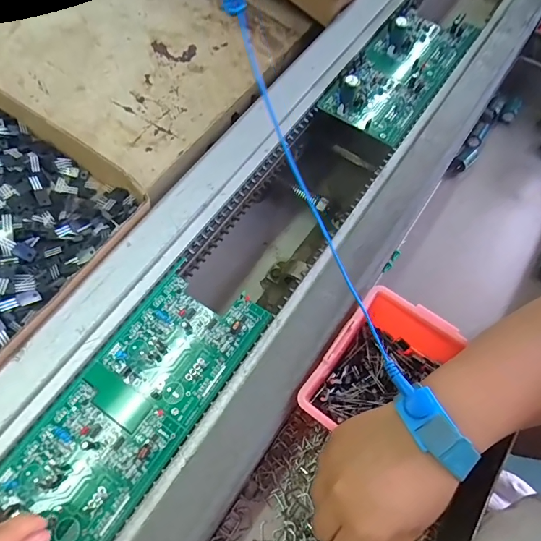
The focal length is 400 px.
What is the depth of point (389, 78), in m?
0.423
